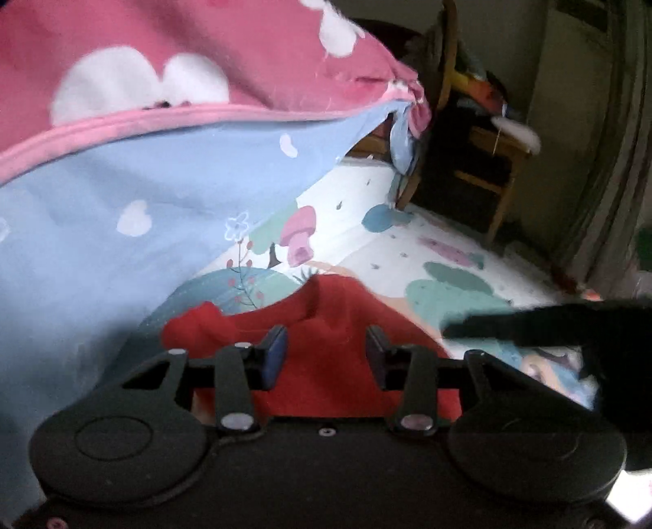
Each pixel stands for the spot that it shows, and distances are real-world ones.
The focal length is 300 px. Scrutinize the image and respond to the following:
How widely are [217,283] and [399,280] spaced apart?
400mm

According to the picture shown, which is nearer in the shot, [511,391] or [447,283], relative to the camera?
[511,391]

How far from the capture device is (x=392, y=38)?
134.0cm

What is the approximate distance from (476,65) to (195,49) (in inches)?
46.99

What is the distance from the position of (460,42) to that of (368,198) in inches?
32.18

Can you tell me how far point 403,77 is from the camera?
1.805 ft

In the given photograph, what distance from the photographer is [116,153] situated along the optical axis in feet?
0.54

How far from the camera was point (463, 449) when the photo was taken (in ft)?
0.15

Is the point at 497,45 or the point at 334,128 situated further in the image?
the point at 497,45

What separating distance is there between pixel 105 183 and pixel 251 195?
0.20 m

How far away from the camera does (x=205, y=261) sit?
1.077 feet

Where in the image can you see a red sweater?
[326,346]

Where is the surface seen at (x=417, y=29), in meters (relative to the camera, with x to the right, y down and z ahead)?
(0.555, -1.475, 1.419)

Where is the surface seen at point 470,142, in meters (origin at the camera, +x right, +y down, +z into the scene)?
(0.515, -0.441, 0.954)

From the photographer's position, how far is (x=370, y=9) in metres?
1.55

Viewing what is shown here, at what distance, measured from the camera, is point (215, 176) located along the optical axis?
278 mm

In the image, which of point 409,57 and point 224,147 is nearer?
point 224,147

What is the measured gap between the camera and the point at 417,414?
0.203ft
